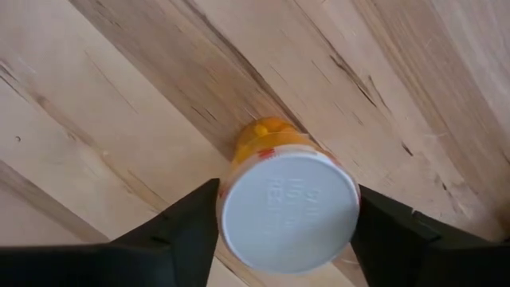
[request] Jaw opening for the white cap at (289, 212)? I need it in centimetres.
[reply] Around 4.4 cm across.
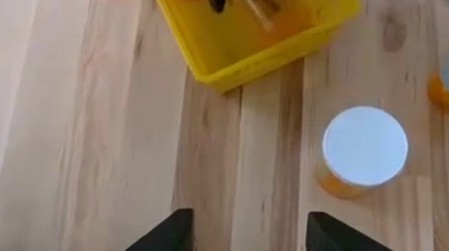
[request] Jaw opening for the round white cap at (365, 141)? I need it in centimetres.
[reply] Around 4.5 cm across.
